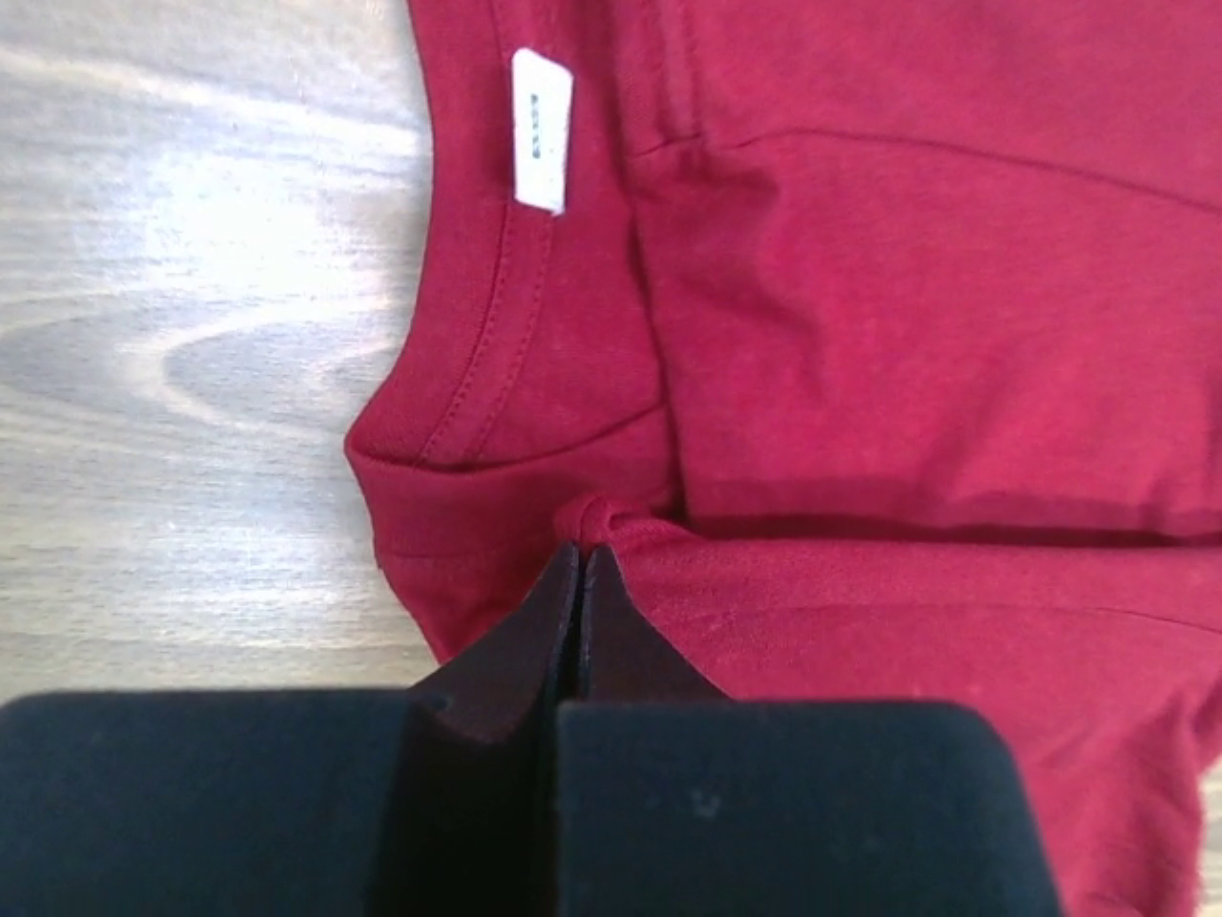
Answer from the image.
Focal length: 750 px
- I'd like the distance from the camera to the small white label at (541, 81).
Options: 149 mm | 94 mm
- 149 mm
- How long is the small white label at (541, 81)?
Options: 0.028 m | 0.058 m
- 0.028 m
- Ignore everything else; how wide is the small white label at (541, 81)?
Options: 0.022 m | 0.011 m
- 0.011 m
